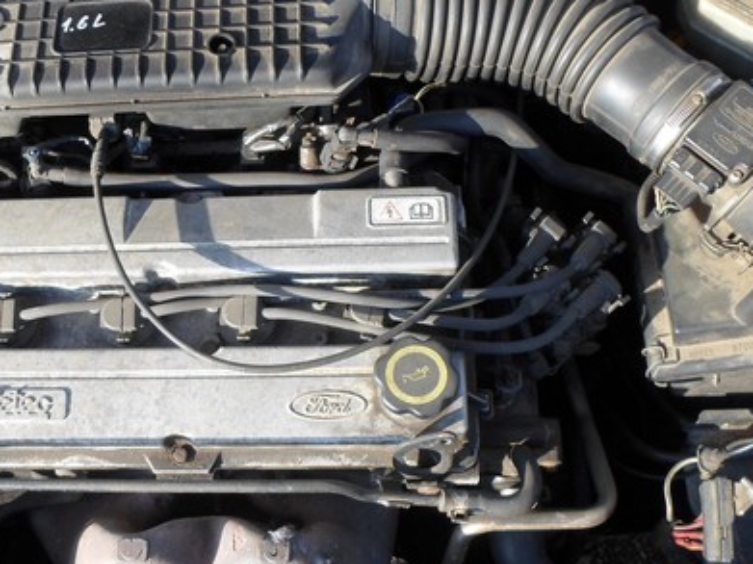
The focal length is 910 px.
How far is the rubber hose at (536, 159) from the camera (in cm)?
78.1
